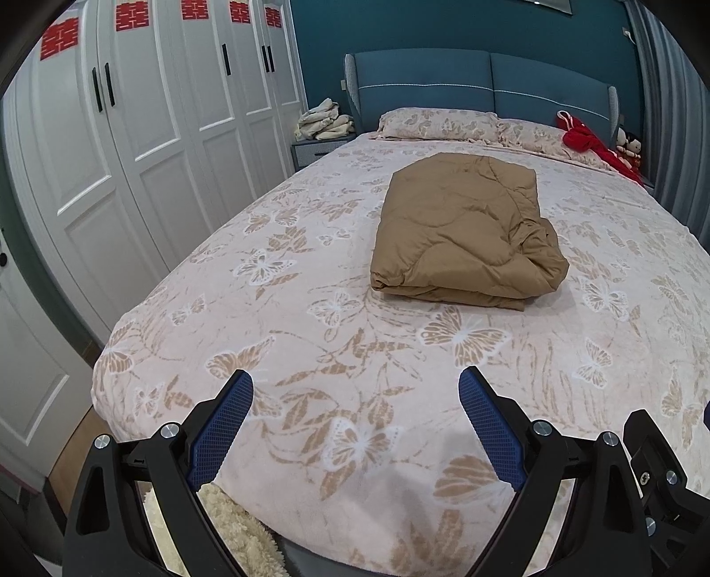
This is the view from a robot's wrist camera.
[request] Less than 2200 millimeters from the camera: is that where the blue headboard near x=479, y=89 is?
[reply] Yes
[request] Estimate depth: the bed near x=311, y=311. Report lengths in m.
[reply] About 0.378 meters.
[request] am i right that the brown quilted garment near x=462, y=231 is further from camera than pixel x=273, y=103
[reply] No
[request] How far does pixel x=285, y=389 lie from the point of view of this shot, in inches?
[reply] That's 11.2 inches.
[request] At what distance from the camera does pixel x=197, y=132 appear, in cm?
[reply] Its depth is about 100.5 centimeters.
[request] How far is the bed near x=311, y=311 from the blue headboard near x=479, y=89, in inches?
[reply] approx 70.0 inches
